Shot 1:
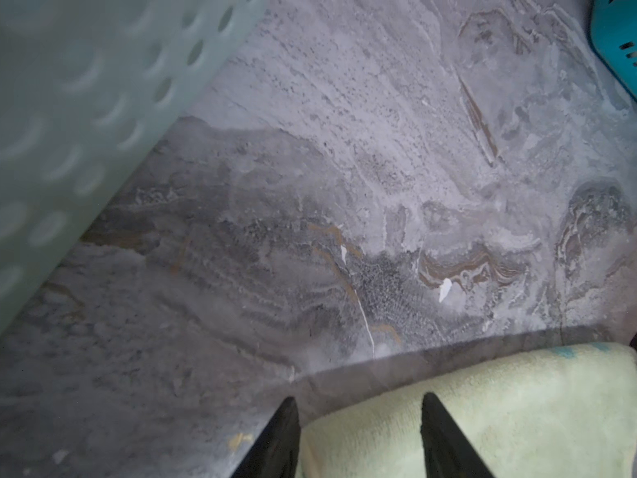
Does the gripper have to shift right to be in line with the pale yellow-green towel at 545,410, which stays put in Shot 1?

yes

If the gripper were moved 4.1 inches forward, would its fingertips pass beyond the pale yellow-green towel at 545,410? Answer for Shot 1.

yes

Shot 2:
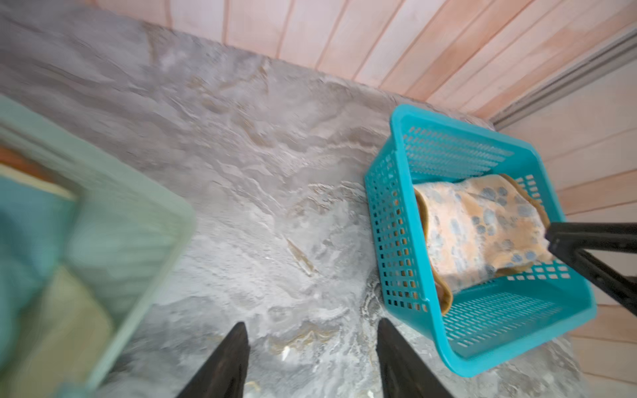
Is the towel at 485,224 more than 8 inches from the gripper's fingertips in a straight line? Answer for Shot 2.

yes

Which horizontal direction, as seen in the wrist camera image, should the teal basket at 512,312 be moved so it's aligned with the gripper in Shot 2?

left

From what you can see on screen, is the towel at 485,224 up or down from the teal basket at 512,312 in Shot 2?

up

